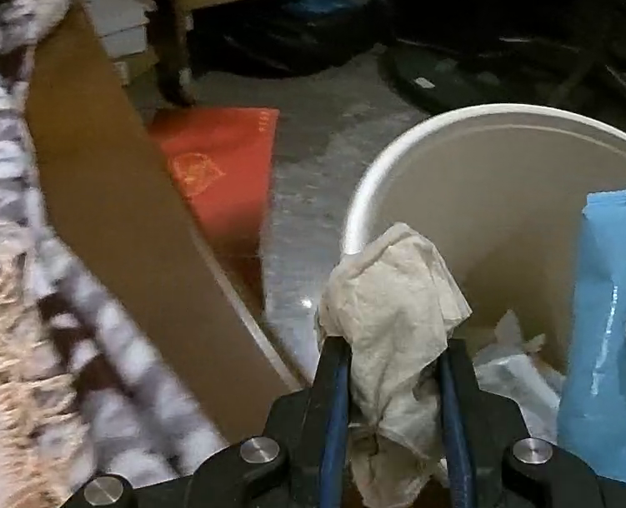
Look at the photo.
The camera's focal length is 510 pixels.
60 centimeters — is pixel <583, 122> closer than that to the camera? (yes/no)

Yes

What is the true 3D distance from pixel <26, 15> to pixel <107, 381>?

28.9 centimeters

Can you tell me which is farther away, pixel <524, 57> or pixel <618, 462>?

Pixel <524, 57>

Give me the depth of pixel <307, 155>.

93.3 centimeters

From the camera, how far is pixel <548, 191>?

34.2 centimeters

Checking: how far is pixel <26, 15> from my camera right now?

30.4 centimeters

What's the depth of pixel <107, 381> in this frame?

17.1 centimeters

